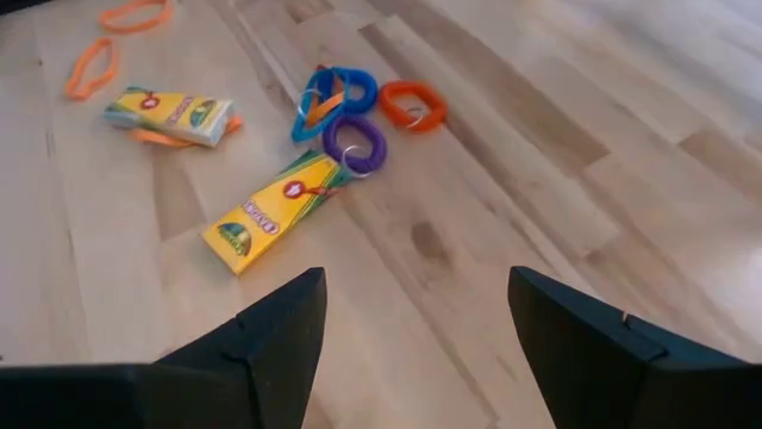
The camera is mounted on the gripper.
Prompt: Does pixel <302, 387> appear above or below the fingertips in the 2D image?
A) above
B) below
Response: B

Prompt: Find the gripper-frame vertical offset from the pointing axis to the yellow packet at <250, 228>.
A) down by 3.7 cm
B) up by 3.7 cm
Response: A

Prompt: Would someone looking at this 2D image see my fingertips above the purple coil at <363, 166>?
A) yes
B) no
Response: B

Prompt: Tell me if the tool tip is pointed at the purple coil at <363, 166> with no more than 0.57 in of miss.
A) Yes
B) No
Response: B

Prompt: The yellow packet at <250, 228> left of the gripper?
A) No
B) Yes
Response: B

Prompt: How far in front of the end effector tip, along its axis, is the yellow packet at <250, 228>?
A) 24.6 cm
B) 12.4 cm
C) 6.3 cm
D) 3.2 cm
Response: B

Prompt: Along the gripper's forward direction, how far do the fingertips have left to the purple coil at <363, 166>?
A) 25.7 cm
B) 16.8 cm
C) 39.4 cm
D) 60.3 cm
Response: B

